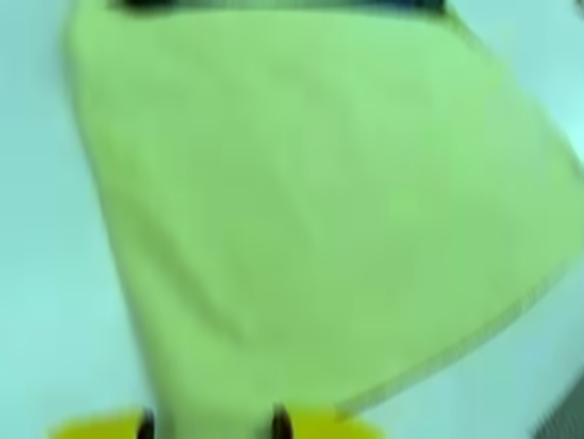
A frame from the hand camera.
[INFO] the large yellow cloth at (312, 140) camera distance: 205 mm
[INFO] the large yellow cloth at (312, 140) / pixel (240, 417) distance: 129 mm
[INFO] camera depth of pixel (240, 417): 127 mm
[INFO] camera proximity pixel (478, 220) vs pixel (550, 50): pixel (478, 220)
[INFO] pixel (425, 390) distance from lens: 156 mm
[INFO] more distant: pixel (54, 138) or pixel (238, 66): pixel (238, 66)
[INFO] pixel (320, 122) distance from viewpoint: 215 mm
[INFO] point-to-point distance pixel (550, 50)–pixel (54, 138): 613 mm
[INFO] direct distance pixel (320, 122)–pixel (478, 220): 100 mm
